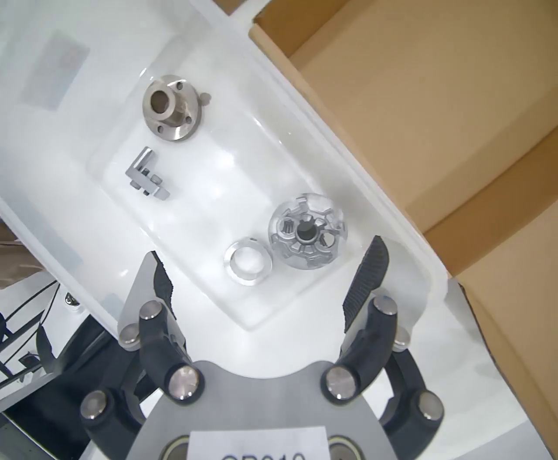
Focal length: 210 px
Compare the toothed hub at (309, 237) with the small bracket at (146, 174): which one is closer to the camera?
toothed hub
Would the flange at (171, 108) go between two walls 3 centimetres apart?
no
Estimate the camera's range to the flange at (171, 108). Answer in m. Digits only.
0.182
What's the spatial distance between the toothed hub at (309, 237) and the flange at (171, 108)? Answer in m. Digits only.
0.170
